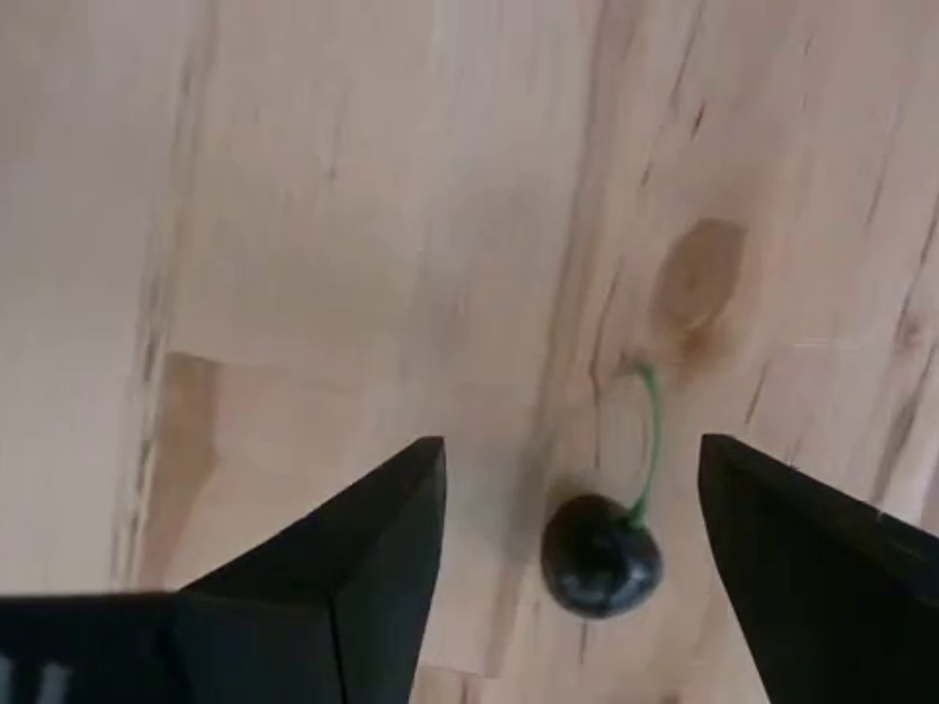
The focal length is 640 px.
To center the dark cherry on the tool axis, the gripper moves 0.3 inches right and 1.4 inches down.
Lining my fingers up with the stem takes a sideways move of 0.7 inches right.
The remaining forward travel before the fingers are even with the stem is 1.4 inches.
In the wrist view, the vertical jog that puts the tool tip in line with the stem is 0.1 inches up.
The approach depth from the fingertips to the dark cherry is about 0.8 inches.
